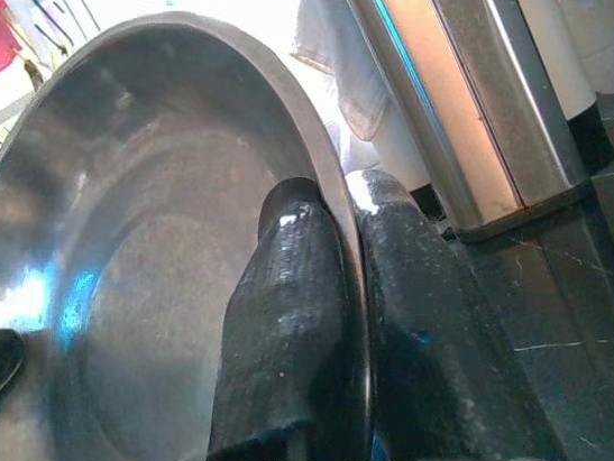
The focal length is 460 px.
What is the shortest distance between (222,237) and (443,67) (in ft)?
0.823

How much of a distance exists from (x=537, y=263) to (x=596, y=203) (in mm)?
73

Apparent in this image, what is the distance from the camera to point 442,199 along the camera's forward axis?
37.1 centimetres

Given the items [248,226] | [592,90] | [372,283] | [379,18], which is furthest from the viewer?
[592,90]

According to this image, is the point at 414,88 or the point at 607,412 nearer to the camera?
the point at 607,412

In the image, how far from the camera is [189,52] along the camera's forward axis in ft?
0.407

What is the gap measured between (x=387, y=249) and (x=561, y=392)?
0.168 m

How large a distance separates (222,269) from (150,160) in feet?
0.200

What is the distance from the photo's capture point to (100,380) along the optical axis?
0.546 ft

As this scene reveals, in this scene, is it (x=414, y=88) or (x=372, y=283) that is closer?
(x=372, y=283)

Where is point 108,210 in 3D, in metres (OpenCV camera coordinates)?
(-0.082, -0.008, 0.181)

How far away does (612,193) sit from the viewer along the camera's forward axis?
1.029ft

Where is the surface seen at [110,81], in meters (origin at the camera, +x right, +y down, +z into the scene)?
(-0.070, -0.053, 0.154)

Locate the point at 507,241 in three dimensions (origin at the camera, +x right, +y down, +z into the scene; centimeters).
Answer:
(14.6, 0.8, 32.8)

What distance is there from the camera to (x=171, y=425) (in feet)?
0.458

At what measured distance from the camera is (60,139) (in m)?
0.174

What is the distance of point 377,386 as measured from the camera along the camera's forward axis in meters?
0.063

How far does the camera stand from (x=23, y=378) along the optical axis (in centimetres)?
17.4

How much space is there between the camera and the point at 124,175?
0.584 feet

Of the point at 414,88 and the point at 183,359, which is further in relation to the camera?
the point at 414,88

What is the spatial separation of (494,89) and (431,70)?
0.152 ft

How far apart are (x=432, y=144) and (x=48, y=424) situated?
0.300m

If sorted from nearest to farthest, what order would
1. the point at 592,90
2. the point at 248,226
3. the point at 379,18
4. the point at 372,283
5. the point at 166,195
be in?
the point at 372,283 → the point at 248,226 → the point at 166,195 → the point at 379,18 → the point at 592,90
